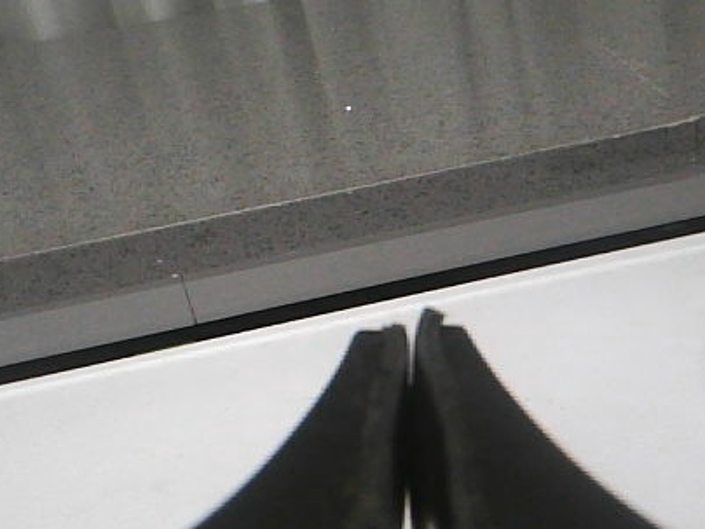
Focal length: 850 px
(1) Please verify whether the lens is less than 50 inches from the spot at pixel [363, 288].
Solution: yes
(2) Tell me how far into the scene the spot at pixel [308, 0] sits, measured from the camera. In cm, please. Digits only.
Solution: 109
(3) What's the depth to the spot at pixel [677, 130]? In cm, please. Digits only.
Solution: 57
